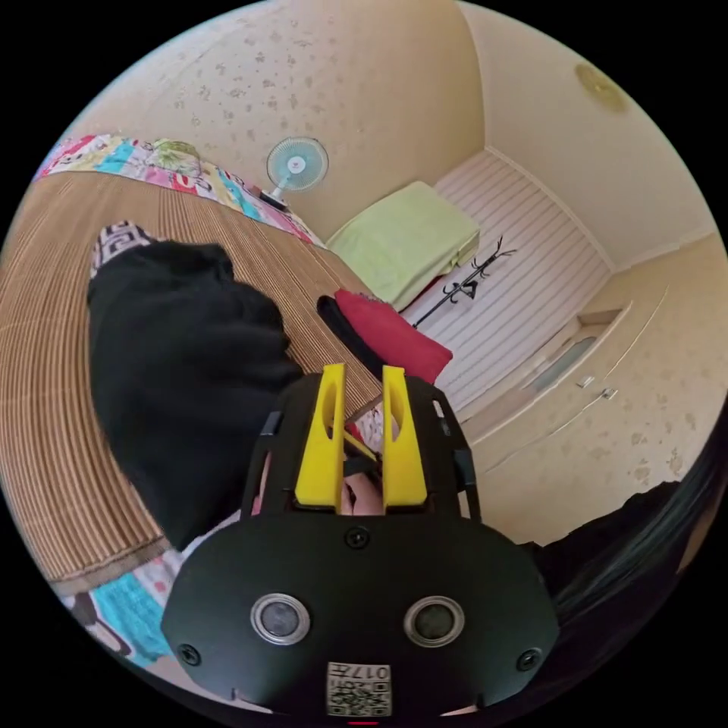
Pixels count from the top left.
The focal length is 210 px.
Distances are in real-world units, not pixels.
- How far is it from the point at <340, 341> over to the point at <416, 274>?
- 179.2 cm
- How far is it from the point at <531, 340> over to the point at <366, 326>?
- 253.9 cm
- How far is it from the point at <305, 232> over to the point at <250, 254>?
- 84.6 cm
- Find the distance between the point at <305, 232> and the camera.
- 116.3 cm
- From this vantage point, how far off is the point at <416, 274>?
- 202.9 cm
